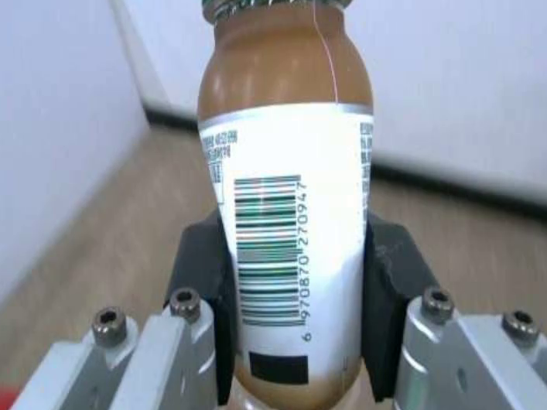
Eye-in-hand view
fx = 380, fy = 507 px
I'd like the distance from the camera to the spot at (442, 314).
~8.4 cm
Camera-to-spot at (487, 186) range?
~70.5 cm
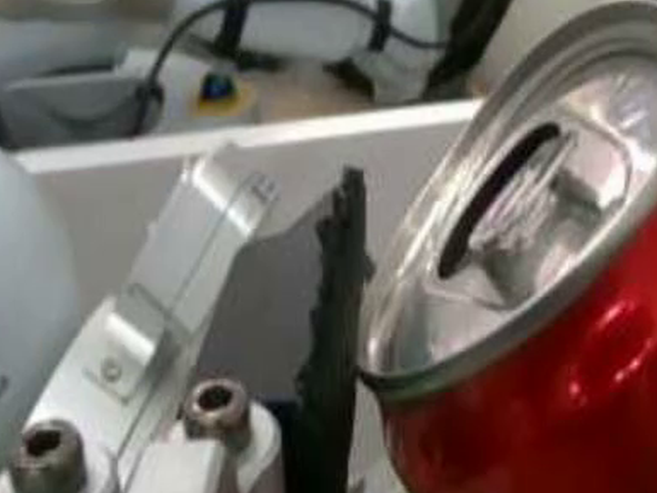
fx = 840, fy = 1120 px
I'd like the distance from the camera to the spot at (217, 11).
~72.2 cm
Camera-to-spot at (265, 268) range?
~11.5 cm
